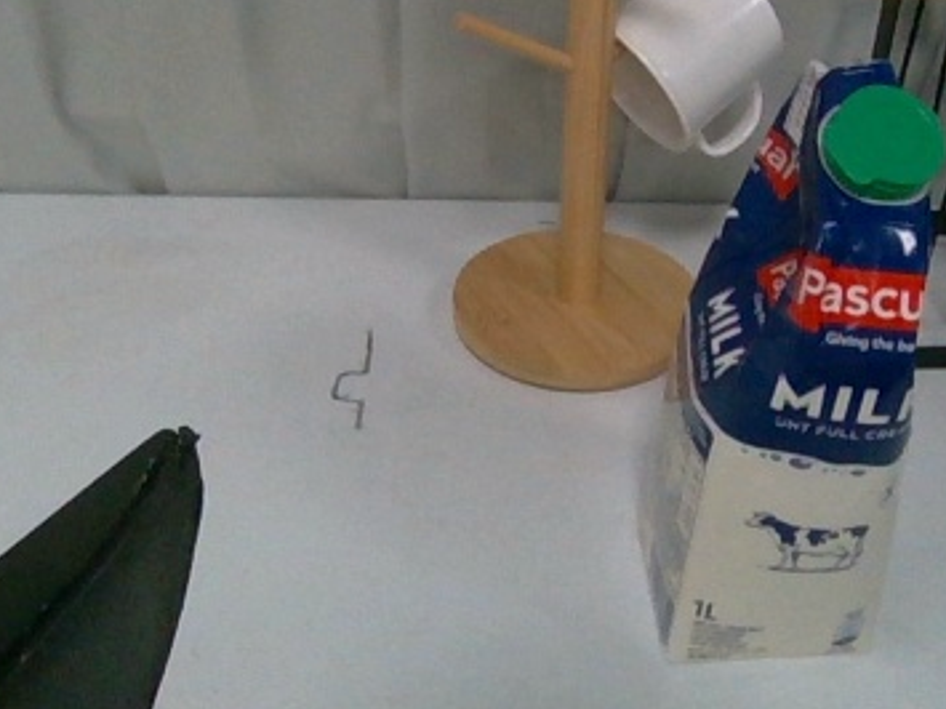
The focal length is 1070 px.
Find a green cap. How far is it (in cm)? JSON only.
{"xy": [883, 139], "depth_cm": 27.8}
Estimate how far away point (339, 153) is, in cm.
61.9
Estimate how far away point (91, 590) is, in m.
0.078
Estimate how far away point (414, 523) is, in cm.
43.0
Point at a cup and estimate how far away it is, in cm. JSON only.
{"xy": [699, 33], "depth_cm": 47.0}
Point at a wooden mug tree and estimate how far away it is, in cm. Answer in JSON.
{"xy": [568, 307], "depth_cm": 53.4}
